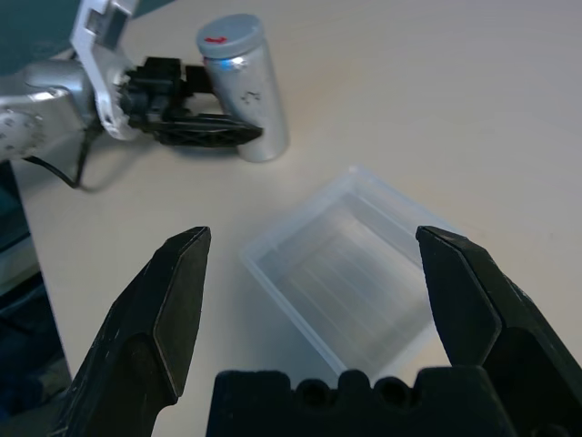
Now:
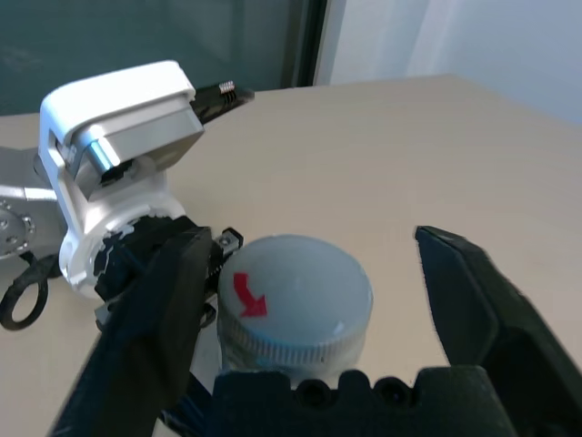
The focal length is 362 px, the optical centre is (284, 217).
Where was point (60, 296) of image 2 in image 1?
[108, 184]
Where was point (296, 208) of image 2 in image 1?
[305, 57]
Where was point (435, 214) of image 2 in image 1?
[461, 15]
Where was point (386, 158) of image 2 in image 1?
out of view
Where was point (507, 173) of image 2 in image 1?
out of view
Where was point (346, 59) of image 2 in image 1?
out of view
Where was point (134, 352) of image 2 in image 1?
on the gripper
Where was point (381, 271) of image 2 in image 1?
[402, 85]
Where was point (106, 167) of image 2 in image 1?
moved
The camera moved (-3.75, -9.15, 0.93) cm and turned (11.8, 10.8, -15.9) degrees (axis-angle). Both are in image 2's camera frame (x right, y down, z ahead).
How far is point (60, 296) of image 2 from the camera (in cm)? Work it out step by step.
Match in image 1: (108, 184)
Lens distortion: small
With the camera's turn undone = (108, 184) rotated by (-11.8, -10.8, 15.9) degrees = (25, 196)
Disparity in y = 196 − 296 = -100 px
Pixels from centre = 196 − 217 = -21 px
Depth = (focal length × move down − pixels from centre × move ahead) / disparity = (362 × (-9.15) − (-21) × 0.93) / (-100) = (-3312.3 − (-19.53)) / (-100) = -3292.77 / (-100) = 32.9 cm
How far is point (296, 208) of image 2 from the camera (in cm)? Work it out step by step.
Match in image 1: (305, 57)
Lens distortion: small
With the camera's turn undone = (305, 57) rotated by (-11.8, -10.8, 15.9) degrees = (268, 141)
Disparity in y = 141 − 208 = -67 px
Pixels from centre = 141 − 217 = -76 px
Depth = (focal length × move down − pixels from centre × move ahead) / disparity = (362 × (-9.15) − (-76) × 0.93) / (-67) = (-3312.3 − (-70.68)) / (-67) = -3241.62 / (-67) = 48.4 cm
